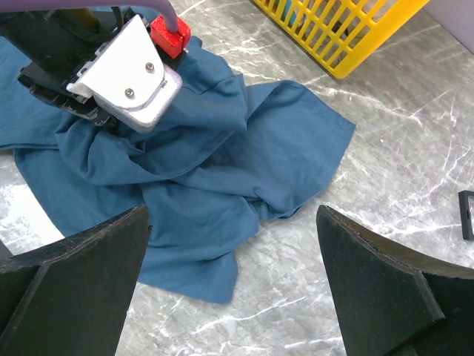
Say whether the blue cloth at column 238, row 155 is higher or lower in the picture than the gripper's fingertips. In the picture, the blue cloth at column 238, row 155 appears higher than the gripper's fingertips.
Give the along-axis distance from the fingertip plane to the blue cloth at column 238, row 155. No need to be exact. The blue cloth at column 238, row 155 is 0.17 m ahead.
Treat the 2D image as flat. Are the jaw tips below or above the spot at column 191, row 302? In the 2D image, the jaw tips are above the spot at column 191, row 302.
